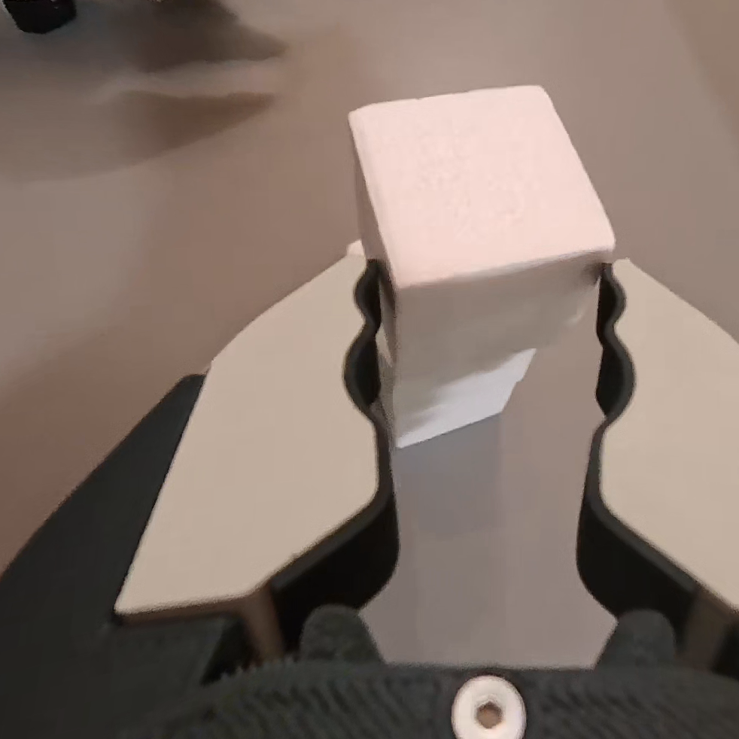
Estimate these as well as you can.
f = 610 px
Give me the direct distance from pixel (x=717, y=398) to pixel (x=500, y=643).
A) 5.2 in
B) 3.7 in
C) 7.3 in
C

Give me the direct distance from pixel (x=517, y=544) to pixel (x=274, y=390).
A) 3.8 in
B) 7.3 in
B

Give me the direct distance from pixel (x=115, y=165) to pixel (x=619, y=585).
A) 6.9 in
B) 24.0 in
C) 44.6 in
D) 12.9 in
D

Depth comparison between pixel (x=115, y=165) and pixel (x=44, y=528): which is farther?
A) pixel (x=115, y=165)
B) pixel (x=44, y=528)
A

